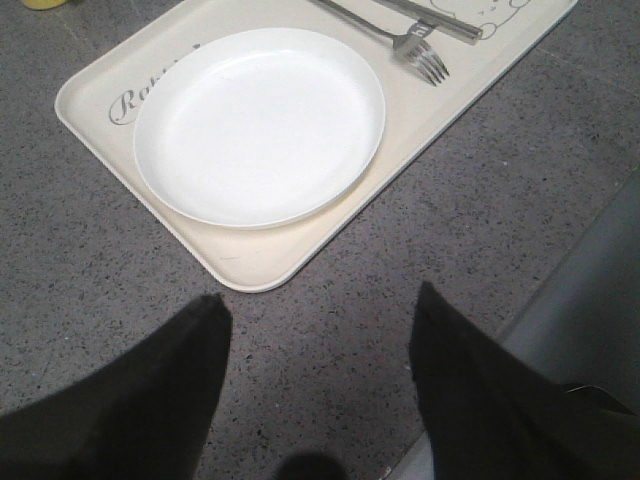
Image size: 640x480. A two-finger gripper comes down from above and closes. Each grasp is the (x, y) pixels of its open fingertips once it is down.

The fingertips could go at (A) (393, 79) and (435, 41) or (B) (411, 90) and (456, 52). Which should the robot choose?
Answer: A

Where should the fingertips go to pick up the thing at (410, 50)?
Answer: [[393, 75], [434, 45]]

